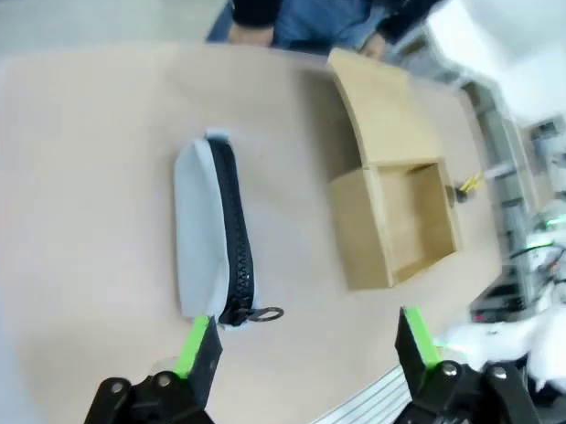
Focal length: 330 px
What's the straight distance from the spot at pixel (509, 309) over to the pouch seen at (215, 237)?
2044 millimeters

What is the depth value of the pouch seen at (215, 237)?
330 millimeters

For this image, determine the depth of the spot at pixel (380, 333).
548 millimeters

